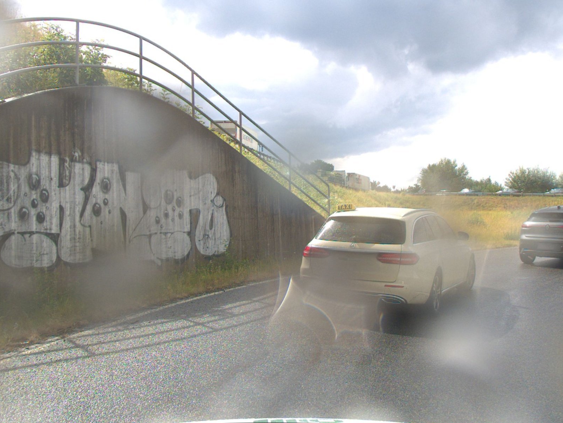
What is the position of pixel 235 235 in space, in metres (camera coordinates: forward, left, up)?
(14.43, 1.16, -0.58)

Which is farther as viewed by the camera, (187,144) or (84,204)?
(187,144)

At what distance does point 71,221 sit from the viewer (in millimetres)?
9971

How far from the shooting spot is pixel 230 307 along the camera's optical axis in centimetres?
829

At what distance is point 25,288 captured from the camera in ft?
28.5

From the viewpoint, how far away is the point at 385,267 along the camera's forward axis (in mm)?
7376

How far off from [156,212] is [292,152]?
5.88 m

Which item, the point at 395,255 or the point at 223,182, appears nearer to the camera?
the point at 395,255

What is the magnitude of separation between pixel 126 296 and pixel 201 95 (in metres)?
6.67

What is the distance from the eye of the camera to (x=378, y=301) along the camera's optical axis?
723 centimetres

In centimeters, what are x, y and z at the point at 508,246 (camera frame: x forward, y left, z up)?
(2038, -806, -120)

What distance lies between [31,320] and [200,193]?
20.9 feet

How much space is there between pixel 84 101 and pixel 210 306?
4.56 m

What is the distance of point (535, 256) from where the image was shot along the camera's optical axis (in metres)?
15.7

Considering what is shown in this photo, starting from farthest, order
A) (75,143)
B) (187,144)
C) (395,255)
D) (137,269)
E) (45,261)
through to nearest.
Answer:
(187,144)
(137,269)
(75,143)
(45,261)
(395,255)

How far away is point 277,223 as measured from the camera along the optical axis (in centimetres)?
1581

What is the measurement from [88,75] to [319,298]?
6.69 metres

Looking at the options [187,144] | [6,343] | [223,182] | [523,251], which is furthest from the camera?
[523,251]

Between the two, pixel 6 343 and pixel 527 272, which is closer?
pixel 6 343

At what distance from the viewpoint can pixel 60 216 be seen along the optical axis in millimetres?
9696

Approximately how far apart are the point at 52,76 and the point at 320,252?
6.16 meters

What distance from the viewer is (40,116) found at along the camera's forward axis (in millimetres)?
9357

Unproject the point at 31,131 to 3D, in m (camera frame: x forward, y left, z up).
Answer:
(9.14, 4.06, 1.24)
